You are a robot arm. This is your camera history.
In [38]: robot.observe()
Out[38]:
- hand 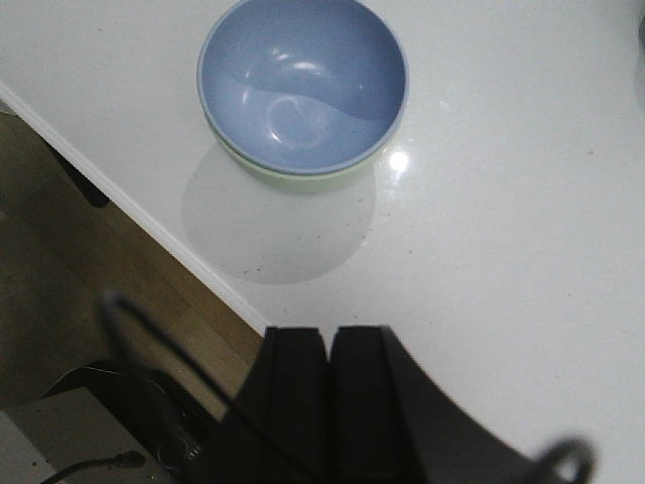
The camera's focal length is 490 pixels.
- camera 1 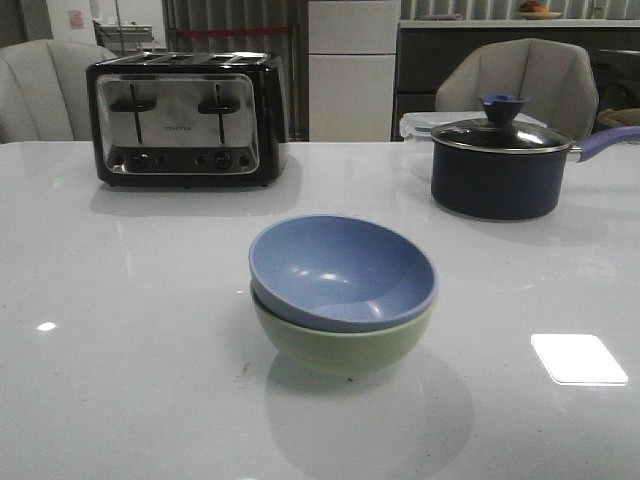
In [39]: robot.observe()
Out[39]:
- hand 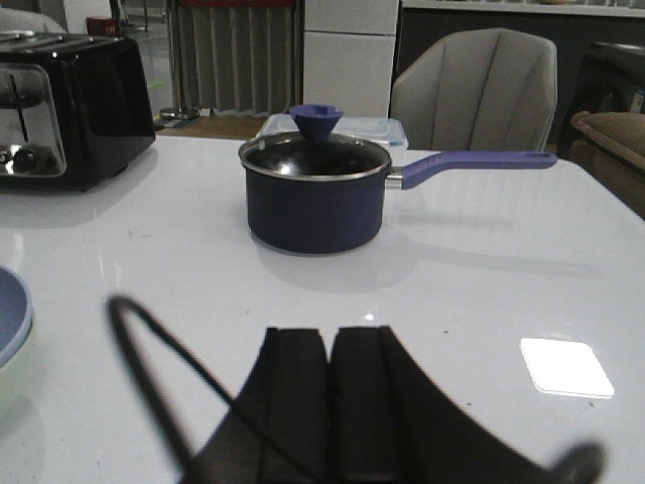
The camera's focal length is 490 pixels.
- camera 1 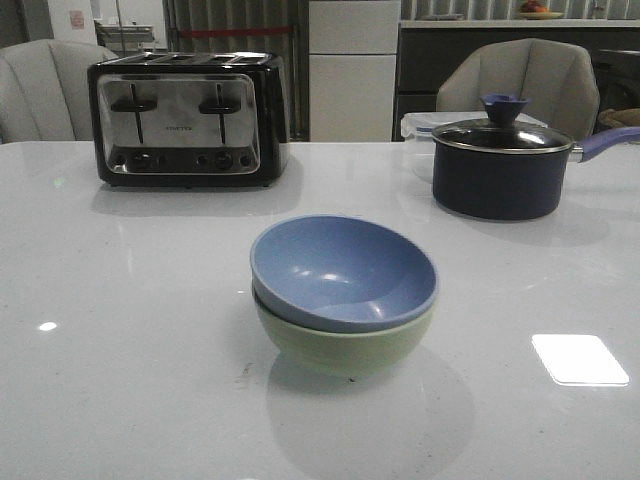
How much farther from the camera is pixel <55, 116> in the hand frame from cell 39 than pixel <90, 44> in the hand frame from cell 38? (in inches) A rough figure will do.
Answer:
8 inches
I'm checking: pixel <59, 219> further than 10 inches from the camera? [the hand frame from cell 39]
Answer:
yes
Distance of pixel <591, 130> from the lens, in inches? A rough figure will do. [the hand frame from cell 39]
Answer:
61 inches
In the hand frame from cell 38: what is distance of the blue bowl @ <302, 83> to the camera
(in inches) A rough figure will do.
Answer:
15 inches
